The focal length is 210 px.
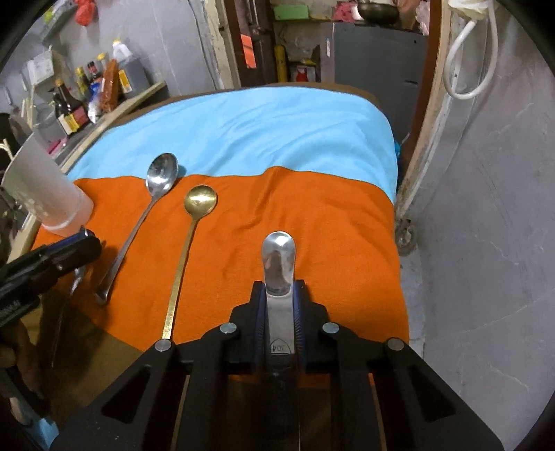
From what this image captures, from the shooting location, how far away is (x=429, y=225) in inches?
30.63

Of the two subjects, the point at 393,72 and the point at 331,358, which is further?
the point at 393,72

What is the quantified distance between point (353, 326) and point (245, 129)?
0.21 m

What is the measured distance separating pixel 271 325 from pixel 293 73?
1.81 meters

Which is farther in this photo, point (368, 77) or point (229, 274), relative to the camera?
point (368, 77)

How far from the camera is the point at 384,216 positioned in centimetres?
15.3

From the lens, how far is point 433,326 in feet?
2.06

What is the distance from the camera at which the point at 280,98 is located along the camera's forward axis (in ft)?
0.73

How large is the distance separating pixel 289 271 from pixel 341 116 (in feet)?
0.61

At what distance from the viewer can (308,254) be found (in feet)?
0.44

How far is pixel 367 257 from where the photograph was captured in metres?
0.13

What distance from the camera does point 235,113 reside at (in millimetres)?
222

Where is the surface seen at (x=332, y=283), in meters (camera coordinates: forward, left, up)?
(0.122, -0.034, -0.031)

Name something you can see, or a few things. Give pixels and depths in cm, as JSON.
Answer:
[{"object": "silver spoon", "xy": [161, 175], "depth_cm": 17.8}, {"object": "flat steel handle", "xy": [280, 271], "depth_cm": 10.3}]

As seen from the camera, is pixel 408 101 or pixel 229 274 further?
pixel 408 101

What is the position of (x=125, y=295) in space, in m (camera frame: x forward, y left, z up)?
(0.126, 0.112, -0.047)

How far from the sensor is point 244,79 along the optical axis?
25.00 inches

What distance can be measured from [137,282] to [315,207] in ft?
0.47
